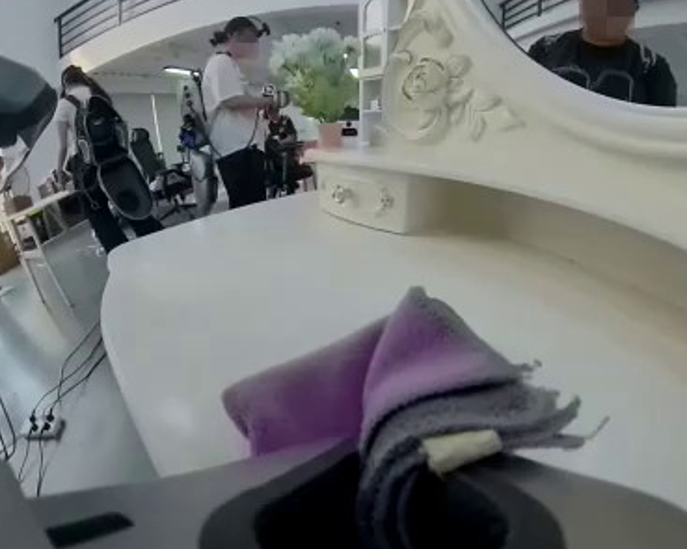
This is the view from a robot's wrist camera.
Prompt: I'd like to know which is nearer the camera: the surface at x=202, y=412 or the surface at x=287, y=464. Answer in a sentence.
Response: That's the surface at x=287, y=464.

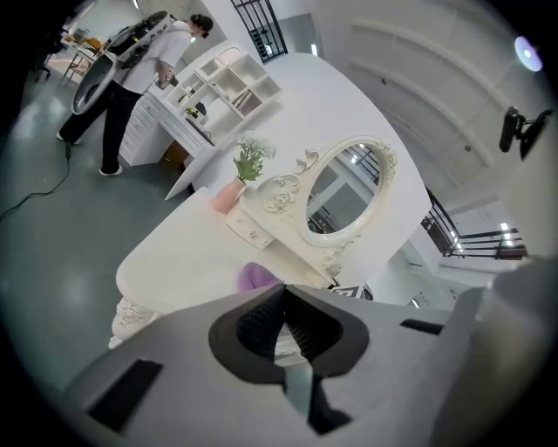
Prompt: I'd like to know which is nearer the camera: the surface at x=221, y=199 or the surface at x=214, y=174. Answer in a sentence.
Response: That's the surface at x=221, y=199.

